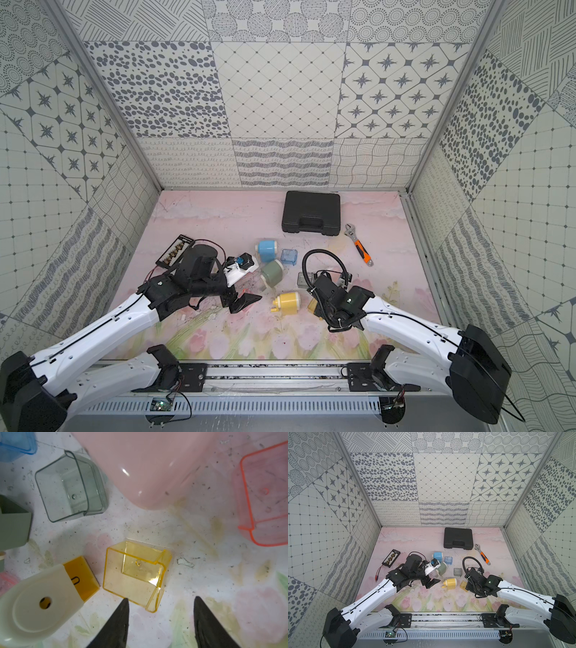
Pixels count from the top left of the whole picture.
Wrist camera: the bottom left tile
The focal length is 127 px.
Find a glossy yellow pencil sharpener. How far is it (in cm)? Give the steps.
Pixel: (35, 606)
Edges: (19, 582), (52, 634)
Apparent span = √((52 − 19)² + (634 − 582)²) = 62 px
Physical span ≈ 4.6 cm
Depth = focal length × physical span ÷ apparent span = 127 × 4.6 ÷ 62 = 9.4 cm
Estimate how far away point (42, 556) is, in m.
0.18
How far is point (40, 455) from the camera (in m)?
0.16
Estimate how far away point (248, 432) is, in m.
0.11
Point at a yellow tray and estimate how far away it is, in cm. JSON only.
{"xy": [136, 576], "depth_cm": 15.3}
